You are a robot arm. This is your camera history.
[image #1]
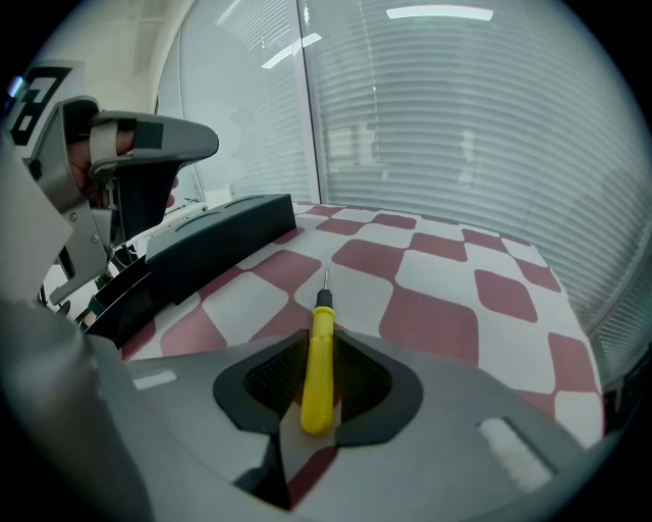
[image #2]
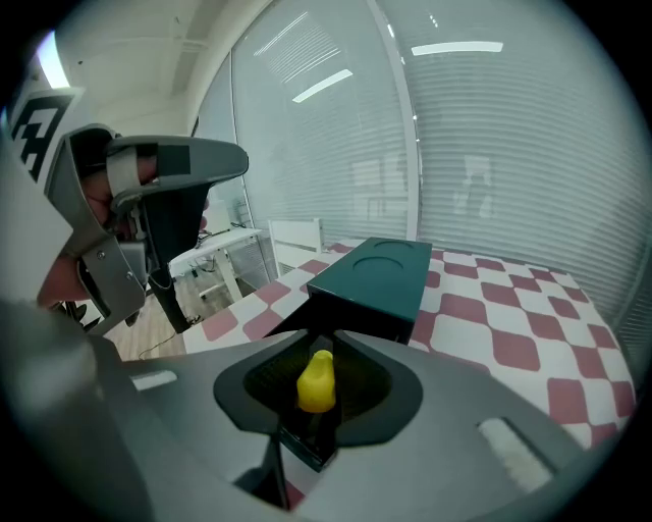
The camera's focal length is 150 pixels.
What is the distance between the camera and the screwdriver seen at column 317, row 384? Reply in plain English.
Approximately 3.1 inches.
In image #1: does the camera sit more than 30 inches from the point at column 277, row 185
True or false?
false
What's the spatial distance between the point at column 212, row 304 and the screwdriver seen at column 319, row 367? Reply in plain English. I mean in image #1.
That's roughly 5.4 inches.
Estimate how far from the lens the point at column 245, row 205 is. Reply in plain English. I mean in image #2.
The depth is 40.9 inches.
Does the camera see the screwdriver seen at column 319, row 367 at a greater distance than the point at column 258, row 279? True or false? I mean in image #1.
false
